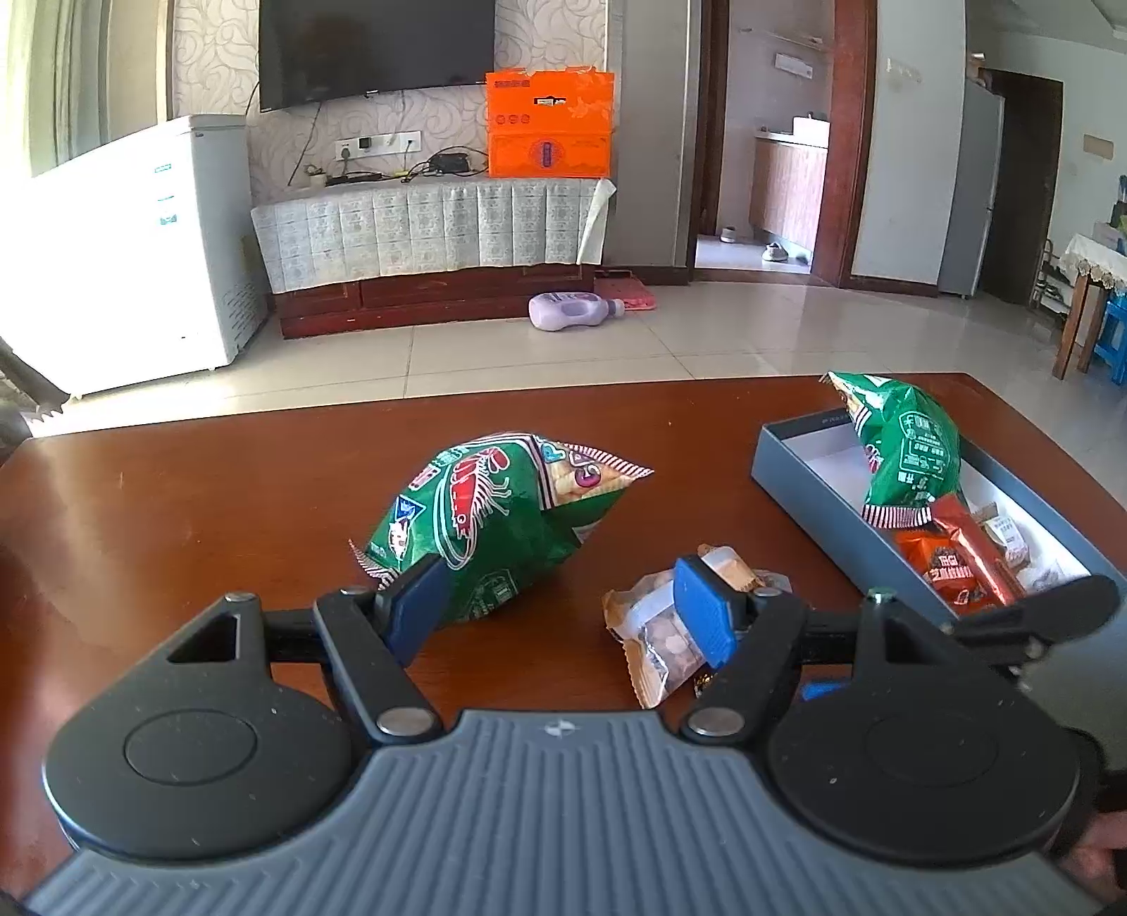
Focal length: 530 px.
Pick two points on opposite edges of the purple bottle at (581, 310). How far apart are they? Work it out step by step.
Real size ≈ 35.8 cm
Edge pixels: (527, 313), (626, 308)
Size in the image = sqrt((626 - 527)^2 + (313 - 308)^2) = 99 px
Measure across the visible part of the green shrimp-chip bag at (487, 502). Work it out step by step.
Real size ≈ 8.1 cm
Edge pixels: (437, 454), (556, 568)
Size in the image = sqrt((556 - 437)^2 + (568 - 454)^2) = 165 px
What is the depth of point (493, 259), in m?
1.732
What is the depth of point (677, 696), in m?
0.221
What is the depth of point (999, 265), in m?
3.017
